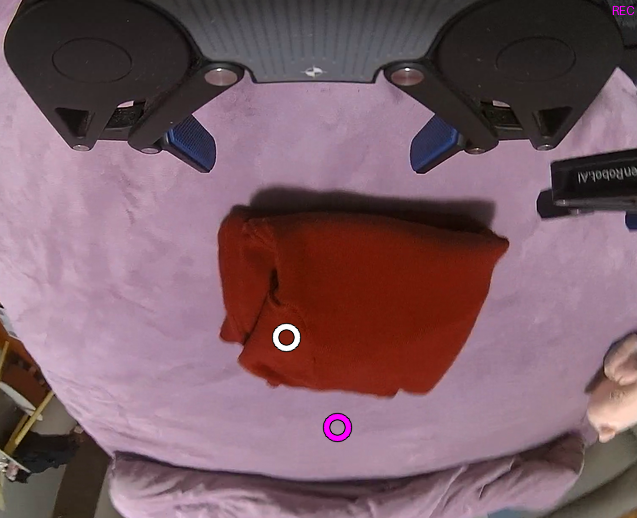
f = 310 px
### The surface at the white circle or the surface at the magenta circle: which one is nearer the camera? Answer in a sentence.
Between the surface at the white circle and the surface at the magenta circle, the one more in the foreground is the surface at the white circle.

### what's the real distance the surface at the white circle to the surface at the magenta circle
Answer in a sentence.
In the real scene, the surface at the white circle and the surface at the magenta circle are separated by 32.9 centimeters, point to point.

